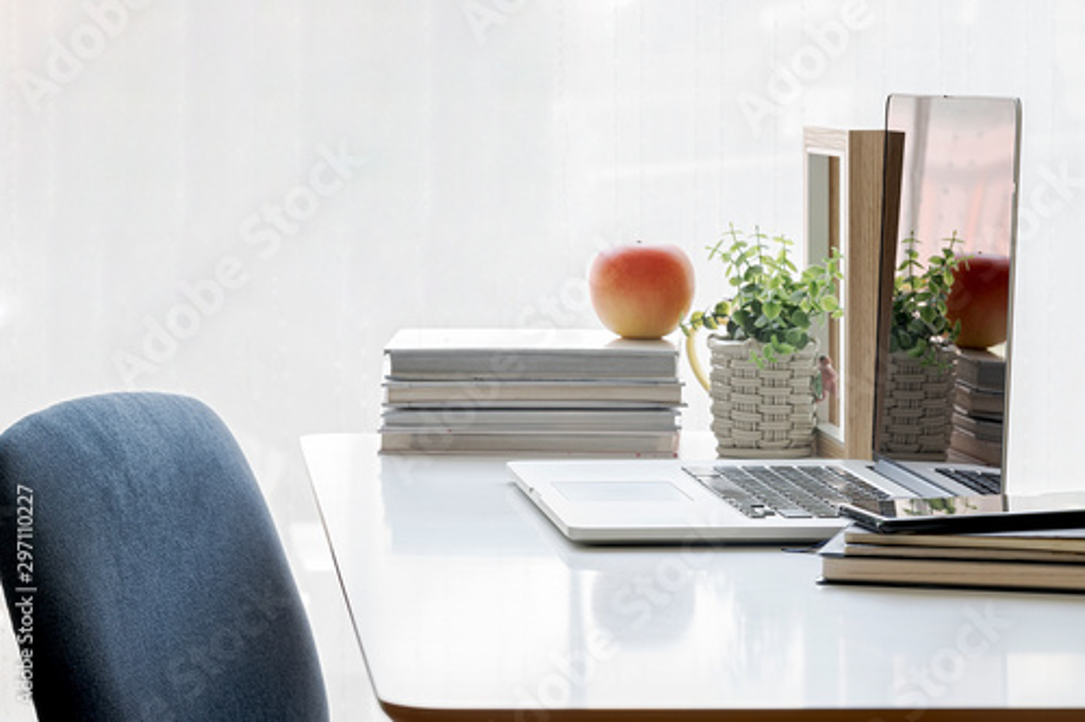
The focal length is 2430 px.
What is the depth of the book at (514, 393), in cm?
179.8
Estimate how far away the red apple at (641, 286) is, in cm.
187.3
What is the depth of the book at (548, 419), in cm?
179.8
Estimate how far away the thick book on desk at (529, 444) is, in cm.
179.8
